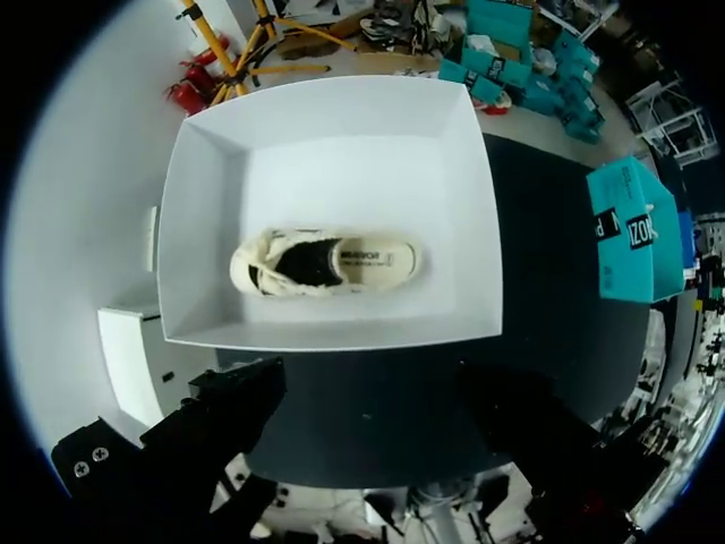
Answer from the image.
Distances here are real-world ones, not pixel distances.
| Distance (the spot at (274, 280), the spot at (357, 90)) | 0.251 meters |
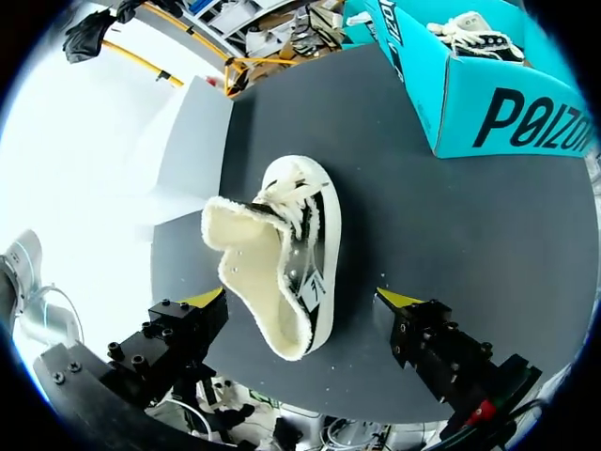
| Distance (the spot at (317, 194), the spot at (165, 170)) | 0.261 meters |
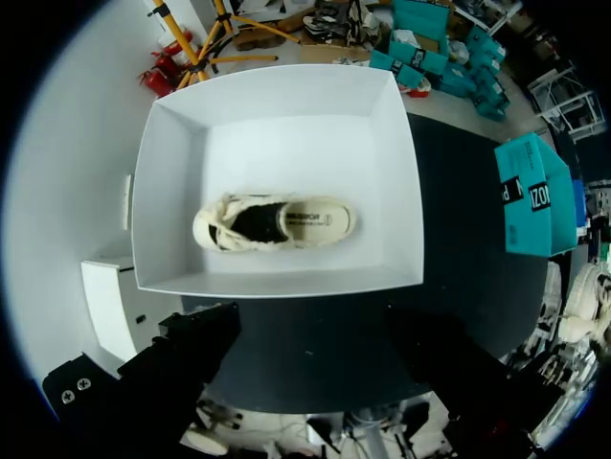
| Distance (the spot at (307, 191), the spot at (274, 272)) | 0.152 meters |
